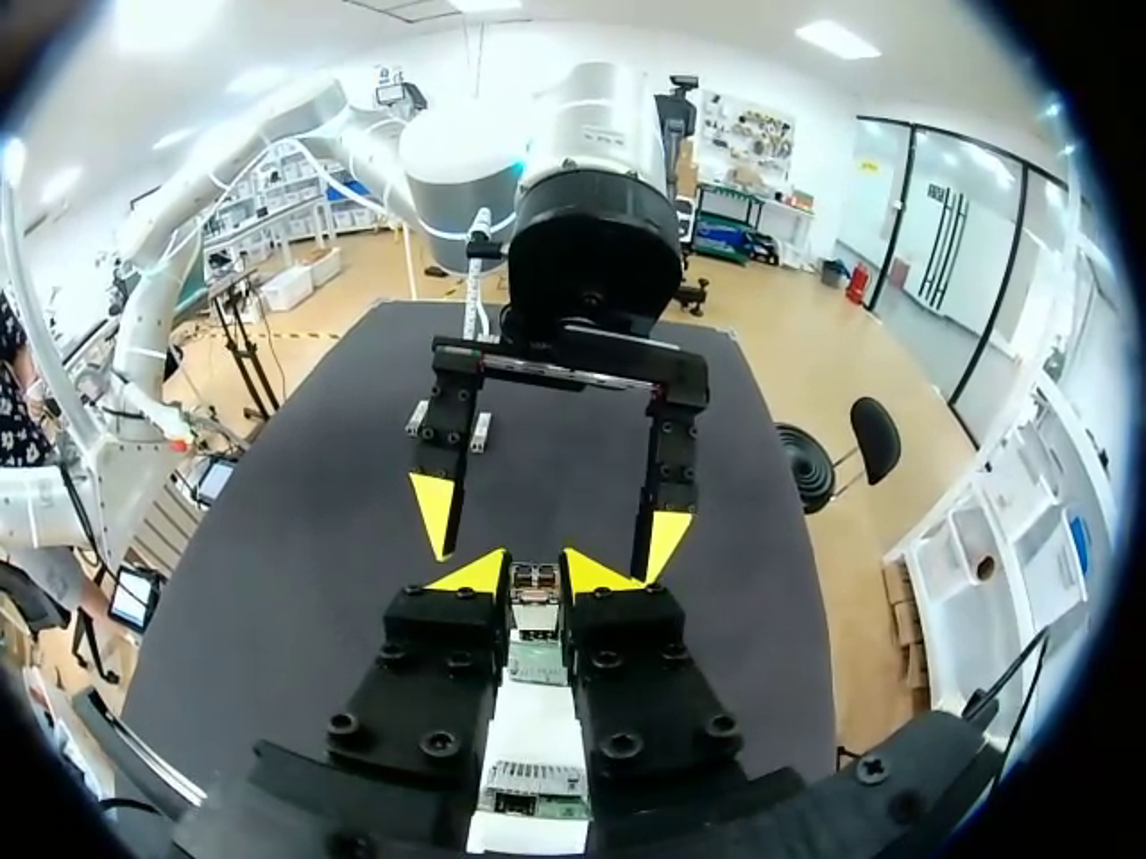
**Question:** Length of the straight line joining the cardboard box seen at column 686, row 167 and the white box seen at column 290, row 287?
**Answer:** 133.3 in.

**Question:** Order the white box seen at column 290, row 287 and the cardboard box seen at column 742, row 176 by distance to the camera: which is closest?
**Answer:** The white box.

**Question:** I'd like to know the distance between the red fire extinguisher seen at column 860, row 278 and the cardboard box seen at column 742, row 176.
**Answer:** 64.3 in.

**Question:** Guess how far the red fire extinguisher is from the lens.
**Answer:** 107.7 in.

